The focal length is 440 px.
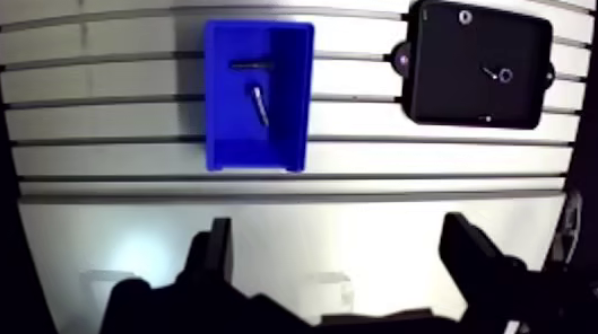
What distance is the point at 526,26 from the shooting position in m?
0.487

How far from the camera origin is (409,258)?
23.39 inches

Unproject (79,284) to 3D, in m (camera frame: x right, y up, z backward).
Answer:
(-0.310, -0.169, -0.546)

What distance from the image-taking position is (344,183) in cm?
54.7

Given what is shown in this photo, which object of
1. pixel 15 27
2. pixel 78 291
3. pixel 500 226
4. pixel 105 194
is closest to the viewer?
pixel 15 27

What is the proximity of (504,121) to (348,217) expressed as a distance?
247 millimetres

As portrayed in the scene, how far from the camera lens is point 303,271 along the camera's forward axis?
0.578 meters

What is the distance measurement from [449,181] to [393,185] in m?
0.081

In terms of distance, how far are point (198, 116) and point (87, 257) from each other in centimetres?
25.2

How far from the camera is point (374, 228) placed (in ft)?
1.858

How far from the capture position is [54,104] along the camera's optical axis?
0.465 m

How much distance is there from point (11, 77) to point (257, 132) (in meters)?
0.314

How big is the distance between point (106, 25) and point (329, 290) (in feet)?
1.486

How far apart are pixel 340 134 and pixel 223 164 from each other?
147 millimetres

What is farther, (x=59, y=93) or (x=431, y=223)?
(x=431, y=223)

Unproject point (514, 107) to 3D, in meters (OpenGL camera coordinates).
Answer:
(0.291, 0.080, -0.527)

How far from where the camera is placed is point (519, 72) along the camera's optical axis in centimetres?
50.9

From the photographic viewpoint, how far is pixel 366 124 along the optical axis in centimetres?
51.8

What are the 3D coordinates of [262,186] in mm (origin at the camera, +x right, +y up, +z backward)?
(-45, -24, -535)

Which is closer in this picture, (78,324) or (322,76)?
(322,76)

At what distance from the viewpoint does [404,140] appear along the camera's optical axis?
535 mm

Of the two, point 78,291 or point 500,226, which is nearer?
point 78,291

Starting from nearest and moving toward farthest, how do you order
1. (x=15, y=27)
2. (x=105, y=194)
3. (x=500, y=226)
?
(x=15, y=27) < (x=105, y=194) < (x=500, y=226)
